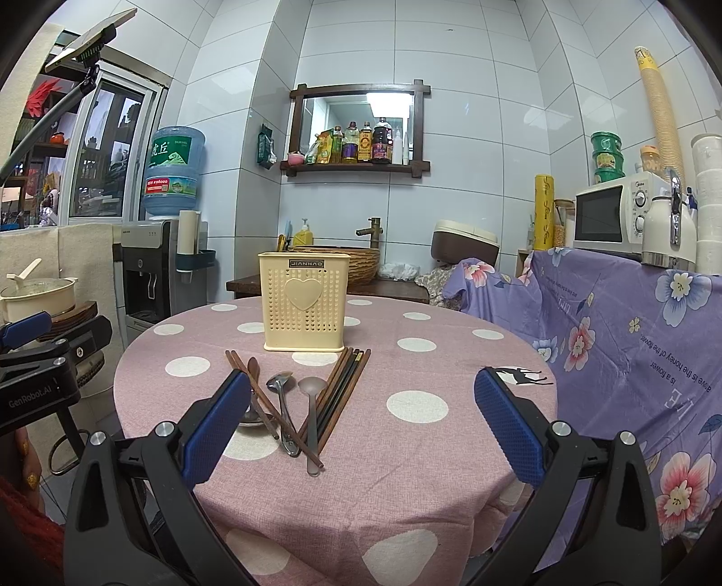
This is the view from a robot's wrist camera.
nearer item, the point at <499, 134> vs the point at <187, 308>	the point at <187, 308>
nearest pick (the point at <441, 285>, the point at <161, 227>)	the point at <161, 227>
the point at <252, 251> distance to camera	48.0 inches
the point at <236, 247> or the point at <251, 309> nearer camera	the point at <251, 309>
